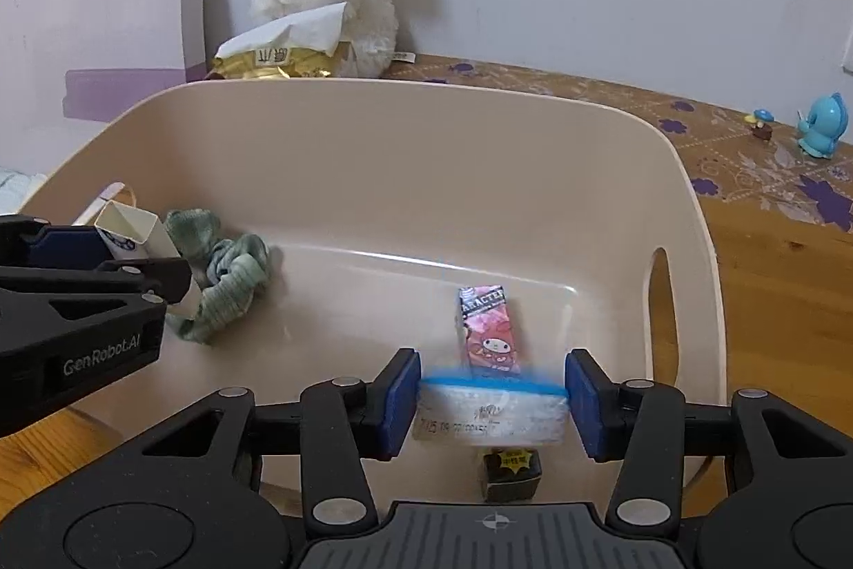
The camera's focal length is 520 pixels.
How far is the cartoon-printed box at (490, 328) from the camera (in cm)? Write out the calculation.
Real size ≈ 2.6 cm
Edge pixels: (460, 335), (511, 325)
Size in the image = √((511 − 460)² + (335 − 325)²) = 52 px
Depth = focal length × real size / size in the image = 520 × 2.6 / 52 = 26.0 cm
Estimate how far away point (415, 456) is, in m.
0.219
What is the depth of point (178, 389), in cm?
23.2
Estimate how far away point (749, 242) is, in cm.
35.3
